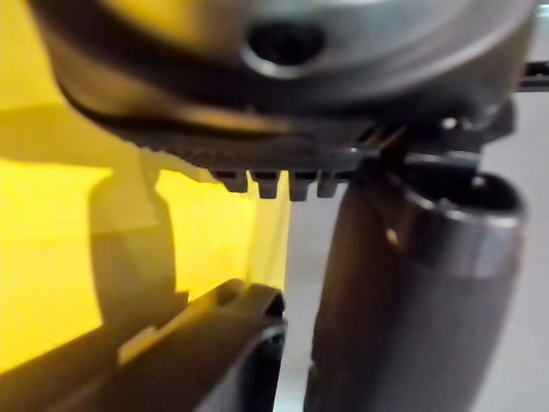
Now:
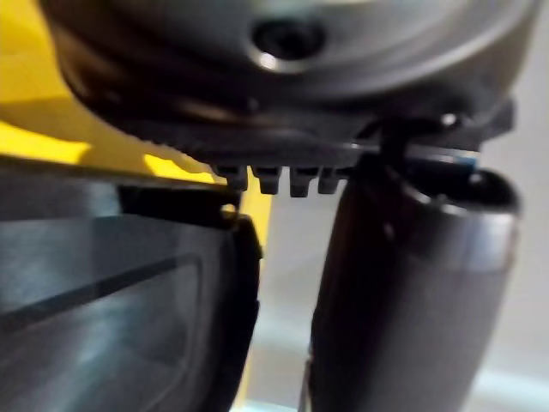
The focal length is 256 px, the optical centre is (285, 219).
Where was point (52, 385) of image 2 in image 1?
out of view
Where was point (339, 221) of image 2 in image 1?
on the gripper
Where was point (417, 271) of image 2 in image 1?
on the gripper
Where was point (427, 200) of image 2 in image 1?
on the gripper
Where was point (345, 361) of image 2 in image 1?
on the gripper
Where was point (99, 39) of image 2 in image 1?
on the gripper
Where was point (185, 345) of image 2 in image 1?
out of view
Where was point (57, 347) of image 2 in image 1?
out of view
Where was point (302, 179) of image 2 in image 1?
on the gripper
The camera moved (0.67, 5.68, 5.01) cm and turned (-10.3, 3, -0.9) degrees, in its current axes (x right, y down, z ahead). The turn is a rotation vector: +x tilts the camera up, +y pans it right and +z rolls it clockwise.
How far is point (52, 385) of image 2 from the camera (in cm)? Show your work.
Same point in image 1: out of view, so can't triangulate
Depth: about 6.4 cm
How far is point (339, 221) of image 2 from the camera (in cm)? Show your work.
Same point in image 1: it moves with the camera, so can't triangulate
Depth: about 6.2 cm
